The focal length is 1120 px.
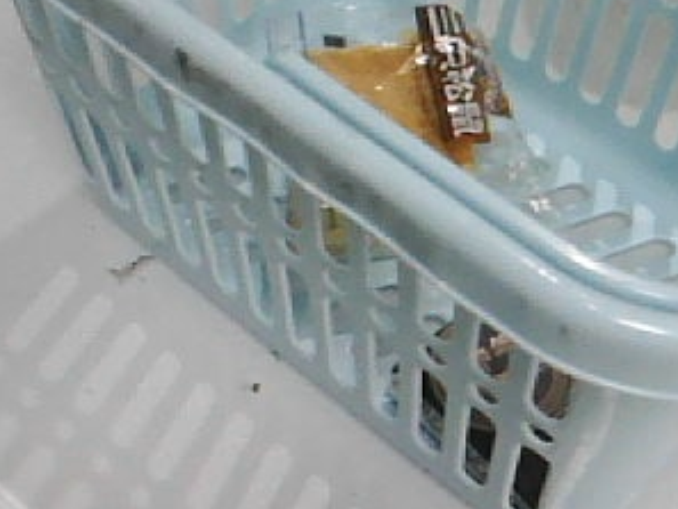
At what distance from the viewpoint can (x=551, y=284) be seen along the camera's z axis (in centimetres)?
22.0

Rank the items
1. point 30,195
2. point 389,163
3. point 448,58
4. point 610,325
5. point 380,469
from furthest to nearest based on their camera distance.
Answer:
point 30,195 > point 448,58 > point 380,469 > point 389,163 > point 610,325

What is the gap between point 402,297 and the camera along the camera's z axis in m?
0.31

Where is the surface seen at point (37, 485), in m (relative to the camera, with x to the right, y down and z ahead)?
(-0.105, 0.081, 0.399)

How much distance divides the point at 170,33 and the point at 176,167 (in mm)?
106

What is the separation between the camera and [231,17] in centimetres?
49.2

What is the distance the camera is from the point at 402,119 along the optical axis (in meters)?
0.43

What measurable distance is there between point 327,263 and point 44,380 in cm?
14.6

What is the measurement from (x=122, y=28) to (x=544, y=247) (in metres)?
0.12

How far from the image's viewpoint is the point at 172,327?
43.8 centimetres

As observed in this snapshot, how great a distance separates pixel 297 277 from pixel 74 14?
12.1 centimetres

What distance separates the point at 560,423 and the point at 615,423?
0.02m

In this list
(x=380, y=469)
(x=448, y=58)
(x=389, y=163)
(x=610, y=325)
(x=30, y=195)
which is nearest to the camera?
(x=610, y=325)

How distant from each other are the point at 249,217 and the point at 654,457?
14.1cm

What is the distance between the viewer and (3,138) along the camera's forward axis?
0.49 m

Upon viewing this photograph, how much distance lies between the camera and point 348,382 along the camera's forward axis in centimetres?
39.1

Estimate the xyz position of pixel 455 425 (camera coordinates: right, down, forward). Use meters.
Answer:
(0.036, 0.053, 0.345)

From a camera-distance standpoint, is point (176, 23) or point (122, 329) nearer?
point (176, 23)

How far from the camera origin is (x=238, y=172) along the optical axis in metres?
0.34

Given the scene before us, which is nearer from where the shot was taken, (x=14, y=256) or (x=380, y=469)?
(x=380, y=469)

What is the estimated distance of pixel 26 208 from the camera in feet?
1.55

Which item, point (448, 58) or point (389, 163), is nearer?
point (389, 163)

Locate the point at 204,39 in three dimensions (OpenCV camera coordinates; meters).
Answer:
(-0.030, -0.048, 0.258)
